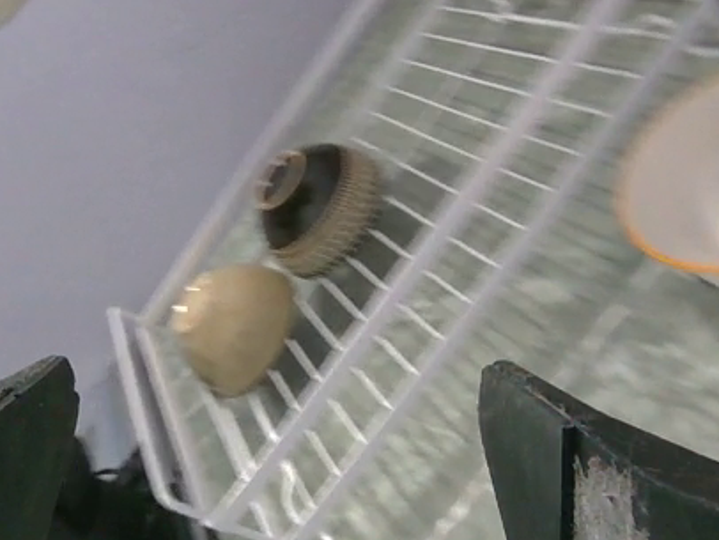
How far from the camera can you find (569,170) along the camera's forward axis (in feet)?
1.547

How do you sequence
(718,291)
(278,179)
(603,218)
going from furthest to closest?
(278,179)
(603,218)
(718,291)

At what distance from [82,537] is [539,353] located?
41.6 centimetres

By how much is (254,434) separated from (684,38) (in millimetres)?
428

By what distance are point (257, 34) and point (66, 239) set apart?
32.1 cm

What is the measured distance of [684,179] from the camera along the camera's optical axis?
14.61 inches

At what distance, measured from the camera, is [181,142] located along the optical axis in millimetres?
793

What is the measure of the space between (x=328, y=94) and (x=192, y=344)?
38.7cm

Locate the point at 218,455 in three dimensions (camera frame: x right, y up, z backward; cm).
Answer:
(-12.5, -16.5, -60.6)

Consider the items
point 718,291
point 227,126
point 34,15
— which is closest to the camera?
point 718,291

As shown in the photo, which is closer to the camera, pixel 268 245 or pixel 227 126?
pixel 268 245

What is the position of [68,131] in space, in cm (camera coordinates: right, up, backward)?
(-31.8, 15.1, -73.8)

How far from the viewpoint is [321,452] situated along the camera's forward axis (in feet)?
1.671

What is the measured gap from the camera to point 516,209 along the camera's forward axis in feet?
1.615

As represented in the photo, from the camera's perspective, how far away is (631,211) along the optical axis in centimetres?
35.4

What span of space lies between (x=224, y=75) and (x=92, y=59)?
0.143 meters

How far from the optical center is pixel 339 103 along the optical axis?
0.769 meters

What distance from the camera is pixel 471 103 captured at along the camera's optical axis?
0.590 m

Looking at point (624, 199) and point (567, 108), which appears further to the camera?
point (567, 108)

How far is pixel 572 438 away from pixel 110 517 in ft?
1.867

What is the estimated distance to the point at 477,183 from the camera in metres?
0.363

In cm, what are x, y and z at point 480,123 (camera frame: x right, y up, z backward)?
(9.6, 11.7, -56.8)

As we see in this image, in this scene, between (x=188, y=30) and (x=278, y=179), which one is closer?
(x=278, y=179)
